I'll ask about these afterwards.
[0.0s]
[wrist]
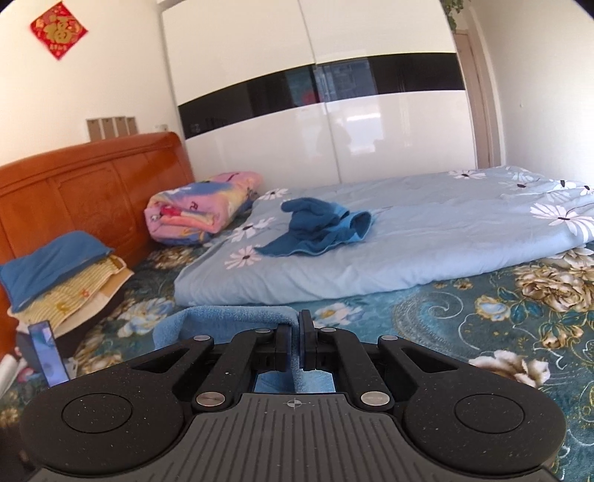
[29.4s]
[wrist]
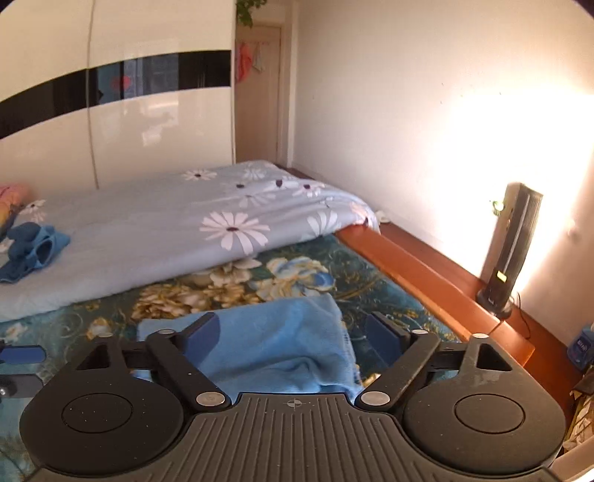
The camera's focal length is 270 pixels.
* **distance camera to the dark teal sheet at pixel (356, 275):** 2.2 feet.
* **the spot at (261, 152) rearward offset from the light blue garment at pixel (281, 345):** 10.8 feet.
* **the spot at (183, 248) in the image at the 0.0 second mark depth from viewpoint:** 3.8 feet.
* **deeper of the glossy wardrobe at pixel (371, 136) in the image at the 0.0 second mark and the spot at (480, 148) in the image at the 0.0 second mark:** The spot at (480, 148) in the image at the 0.0 second mark.
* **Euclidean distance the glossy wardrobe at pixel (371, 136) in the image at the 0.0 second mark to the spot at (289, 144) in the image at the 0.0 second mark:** 1.8 feet.
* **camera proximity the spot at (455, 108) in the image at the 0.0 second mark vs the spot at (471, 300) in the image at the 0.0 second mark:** The spot at (471, 300) in the image at the 0.0 second mark.
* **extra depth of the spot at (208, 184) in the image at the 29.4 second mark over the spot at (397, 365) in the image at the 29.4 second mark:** 3.9 feet.
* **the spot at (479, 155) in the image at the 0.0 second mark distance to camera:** 9.3 feet.
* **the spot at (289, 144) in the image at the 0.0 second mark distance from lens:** 5.9 feet.
